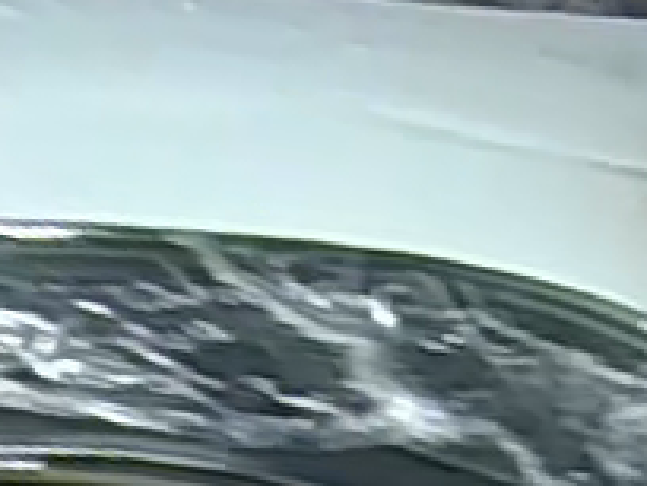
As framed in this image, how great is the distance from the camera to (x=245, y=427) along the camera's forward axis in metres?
0.397

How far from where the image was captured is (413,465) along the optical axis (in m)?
0.406

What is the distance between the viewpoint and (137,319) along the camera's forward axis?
0.420m

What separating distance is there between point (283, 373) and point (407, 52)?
84.1 cm

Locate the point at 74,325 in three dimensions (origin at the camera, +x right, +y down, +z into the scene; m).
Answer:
(-0.057, 0.019, 0.408)

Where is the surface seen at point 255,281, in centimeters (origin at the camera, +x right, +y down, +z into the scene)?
(-1.7, 1.0, 44.4)

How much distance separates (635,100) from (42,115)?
419mm

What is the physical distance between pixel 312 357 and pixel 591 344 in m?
0.079

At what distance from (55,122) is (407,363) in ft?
2.458

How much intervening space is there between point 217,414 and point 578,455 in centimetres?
9.0

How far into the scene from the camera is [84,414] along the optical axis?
38.9 centimetres

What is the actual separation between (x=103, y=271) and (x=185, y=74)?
80.8cm

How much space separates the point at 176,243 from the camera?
443 millimetres

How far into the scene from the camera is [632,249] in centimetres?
111.0

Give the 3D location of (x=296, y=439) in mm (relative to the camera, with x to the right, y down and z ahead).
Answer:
(-6, 44, 400)

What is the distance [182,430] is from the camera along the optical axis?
1.287 feet

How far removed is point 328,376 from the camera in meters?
0.425

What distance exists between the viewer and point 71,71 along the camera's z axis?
1.232 meters
